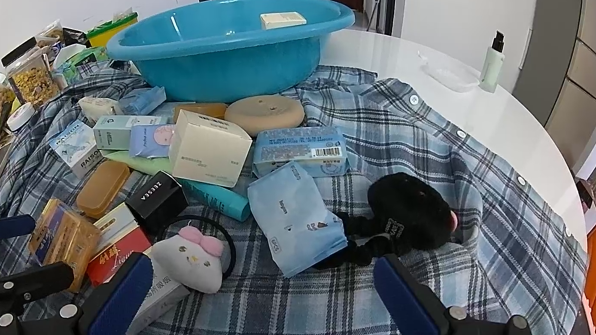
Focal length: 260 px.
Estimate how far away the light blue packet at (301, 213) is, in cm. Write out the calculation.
Physical size ≈ 4.1 cm
Edge pixels: (264, 234), (323, 201)
Apparent size = √((323 - 264)² + (234 - 201)²) = 68 px
Depth = focal length · physical size / apparent size = 260 · 4.1 / 68 = 15.7 cm
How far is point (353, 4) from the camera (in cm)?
330.3
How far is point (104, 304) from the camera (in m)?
0.07
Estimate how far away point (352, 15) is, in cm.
26.4
